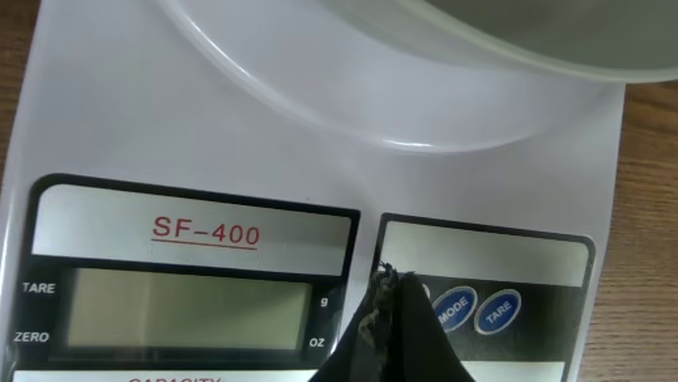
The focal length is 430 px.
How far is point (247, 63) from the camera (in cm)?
8.7
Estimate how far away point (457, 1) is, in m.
0.093
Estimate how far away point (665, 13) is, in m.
0.076
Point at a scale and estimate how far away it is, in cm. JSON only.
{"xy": [254, 155], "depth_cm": 9.8}
